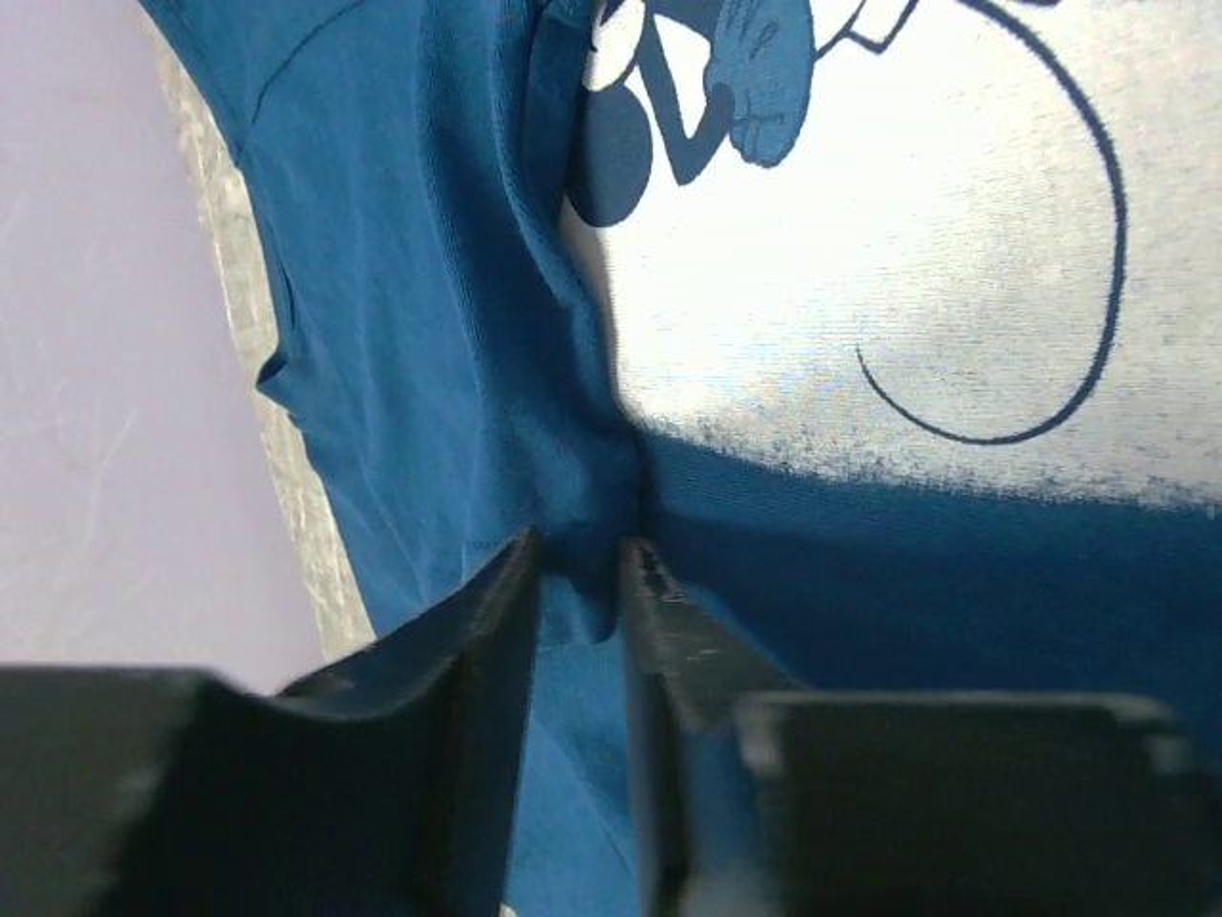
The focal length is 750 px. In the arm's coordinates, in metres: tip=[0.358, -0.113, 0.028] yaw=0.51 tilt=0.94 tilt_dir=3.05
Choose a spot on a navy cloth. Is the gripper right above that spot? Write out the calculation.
Navy cloth: pixel (396, 304)
Spot straight below the gripper: (603, 541)
Offset right in the picture ~ -0.106 m
Offset up in the picture ~ 0.032 m
Picture right, in the arm's axes = (cos(yaw), sin(yaw)) = (cos(0.51), sin(0.51)) = (0.873, 0.488)
Picture up, in the arm's axes = (-sin(yaw), cos(yaw)) = (-0.488, 0.873)
Move = offset right * picture right + offset up * picture up = -0.106 * (0.873, 0.488) + 0.032 * (-0.488, 0.873) = (-0.108, -0.024) m
Goal = tip + move = (0.358, -0.113) + (-0.108, -0.024) = (0.250, -0.137) m
Distance to move = sqrt((-0.108)**2 + (-0.024)**2) = 0.111 m
Lined up (within 0.02 m)? 0.111 >= 0.02, so no
